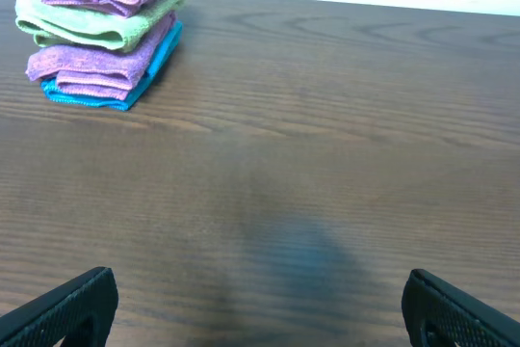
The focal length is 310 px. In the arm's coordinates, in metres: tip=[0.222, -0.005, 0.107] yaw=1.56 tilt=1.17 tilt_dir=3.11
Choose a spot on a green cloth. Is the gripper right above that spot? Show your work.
Green cloth: pixel (59, 24)
Where the gripper would land: below the image
Error right in the image ≈ -0.179 m
Error up in the image ≈ 0.247 m
Image right, in the arm's axes = (cos(yaw), sin(yaw)) = (cos(1.56), sin(1.56)) = (0.011, 1.000)
Image up, in the arm's axes = (-sin(yaw), cos(yaw)) = (-1.000, 0.011)
Move = error right * image right + error up * image up = -0.179 * (0.011, 1.000) + 0.247 * (-1.000, 0.011) = (-0.249, -0.176) m
Target = tip + move = (0.222, -0.005) + (-0.249, -0.176) = (-0.027, -0.181) m
Length of the move = sqrt((-0.249)^2 + (-0.176)^2) = 0.305 m
Lined up (within 0.02 m)? 0.305 >= 0.02, so no
